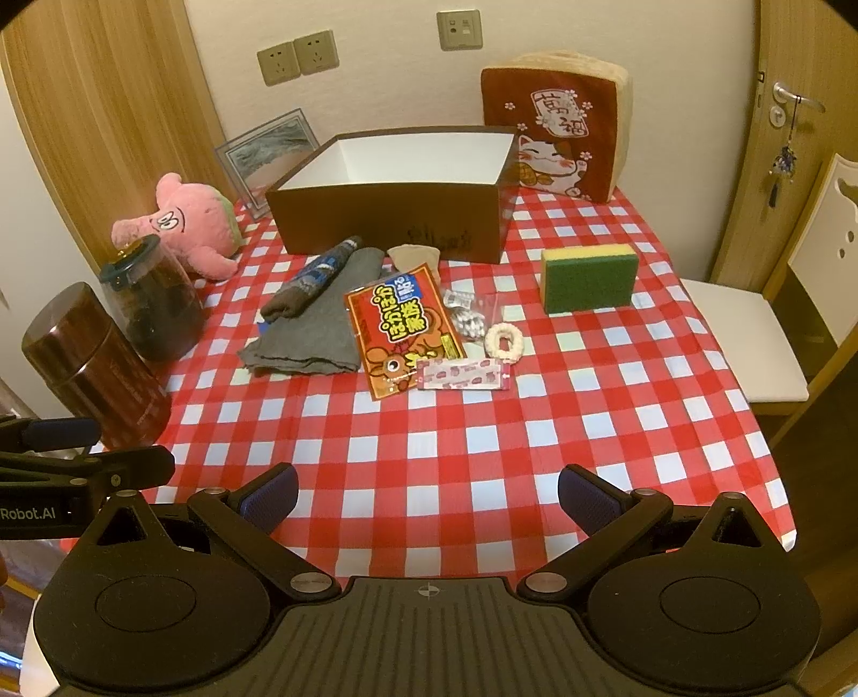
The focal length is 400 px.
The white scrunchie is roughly 1.6 inches across.
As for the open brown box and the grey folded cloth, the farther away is the open brown box.
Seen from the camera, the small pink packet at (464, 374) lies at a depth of 15.3 inches.
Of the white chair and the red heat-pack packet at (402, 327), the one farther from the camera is the white chair.
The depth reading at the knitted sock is 17.9 inches.
